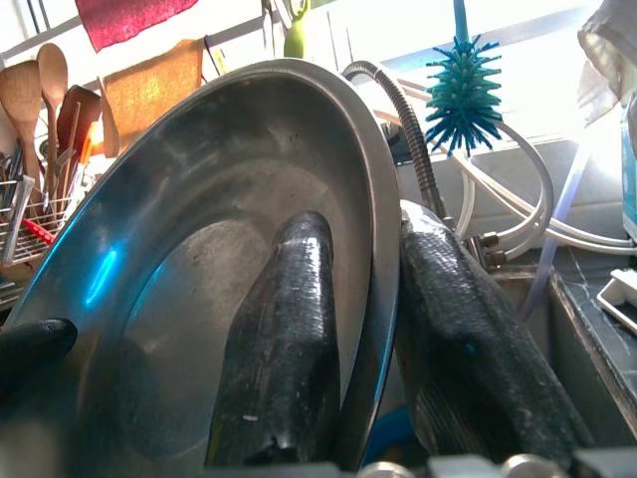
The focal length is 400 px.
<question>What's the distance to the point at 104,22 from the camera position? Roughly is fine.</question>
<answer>60cm</answer>
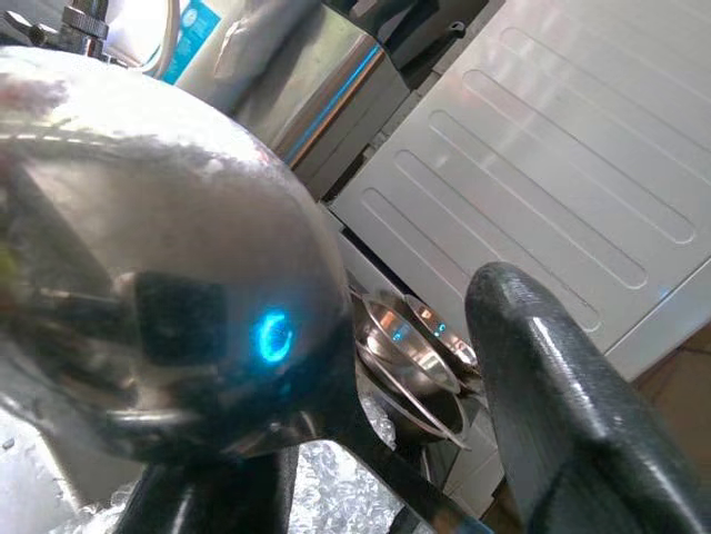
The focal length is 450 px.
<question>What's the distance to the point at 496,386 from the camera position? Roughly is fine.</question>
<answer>8cm</answer>
